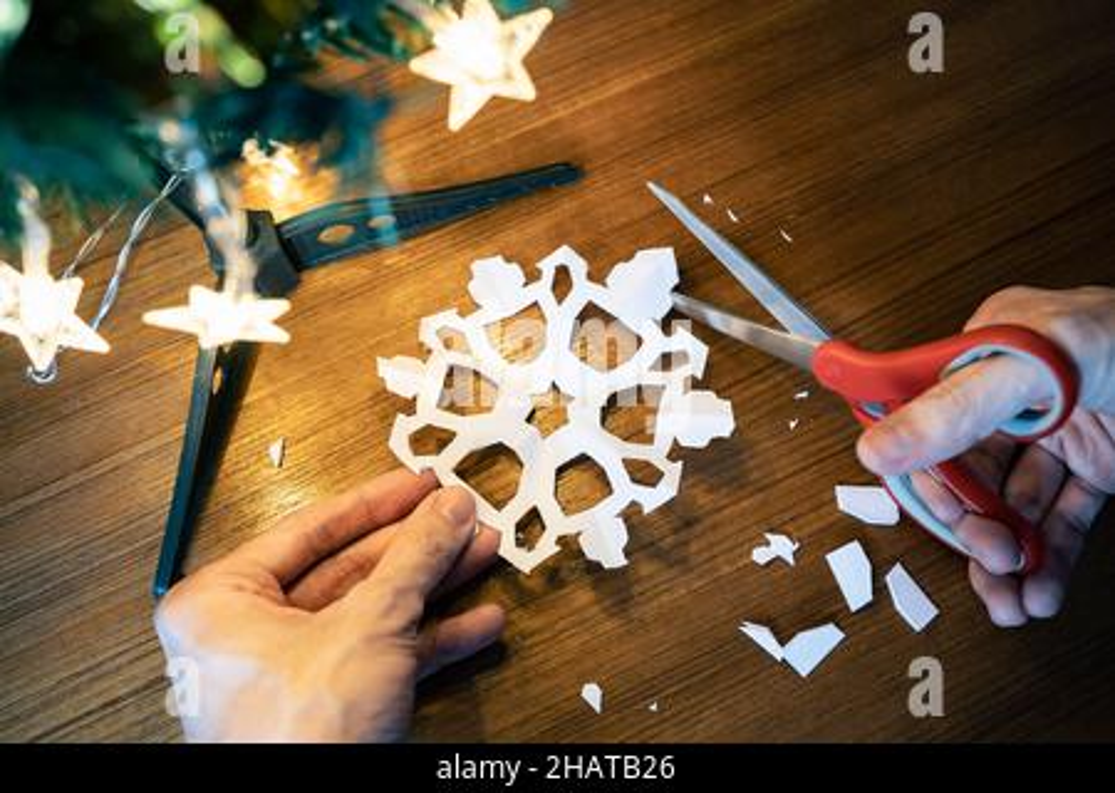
range to the white paper snowflake near (573, 382):
55.5 cm
range to the red scissor handle near (942, 363):
46.5 cm
range to point (18, 588):
53.9 cm
